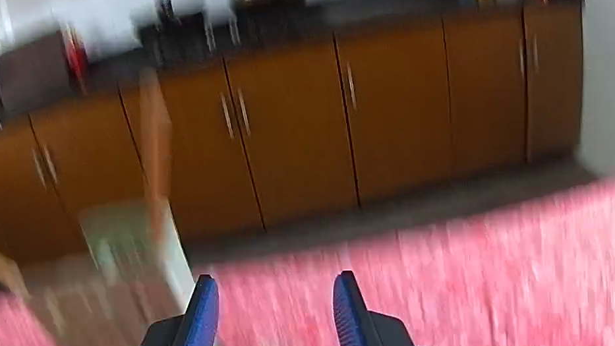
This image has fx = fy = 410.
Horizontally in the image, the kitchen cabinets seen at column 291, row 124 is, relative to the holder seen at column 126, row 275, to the right.
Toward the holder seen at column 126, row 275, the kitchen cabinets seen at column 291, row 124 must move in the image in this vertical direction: down.
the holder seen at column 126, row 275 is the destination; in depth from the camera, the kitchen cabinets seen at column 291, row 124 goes closer
